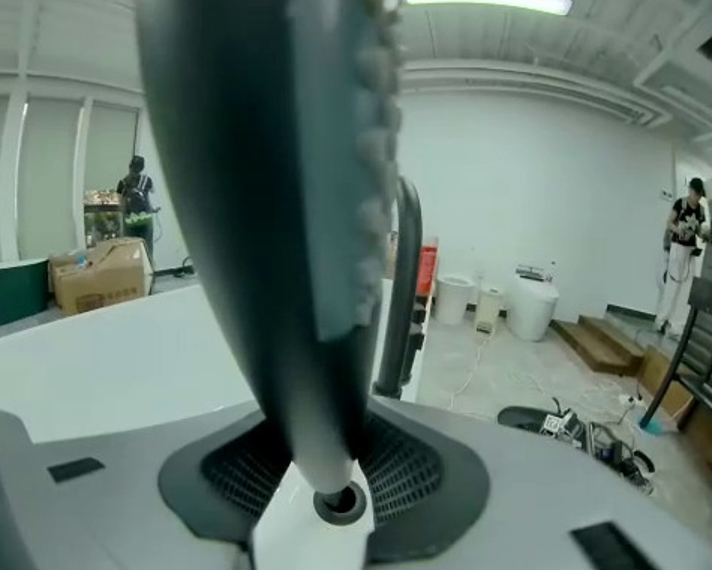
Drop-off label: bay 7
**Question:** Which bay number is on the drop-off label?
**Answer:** The drop-off label says bay 7.

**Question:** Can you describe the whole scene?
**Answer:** A large, dark, tapered part fills the middle of the view, in front of a smooth white surface and a curved black pipe. Behind it is a room with pale walls, a cardboard box on the left, and a white toilet and bins near the back wall. Two people are standing in the background, one on each side, and cables and equipment lie on the floor at the right.

**Question:** how far away is the point at x=471, y=384 from the camera in this shot
**Answer:** 1.43 meters

**Question:** Estimate how far from the lens the point at x=478, y=180 is.
**Answer:** 2.55 meters

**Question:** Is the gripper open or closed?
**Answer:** It isn't clear from this view whether the gripper is open or closed.

**Question:** Going by depth from the camera, is the point at x=213, y=344 the nearer one relative to the faucet at x=408, y=273?
**Answer:** no

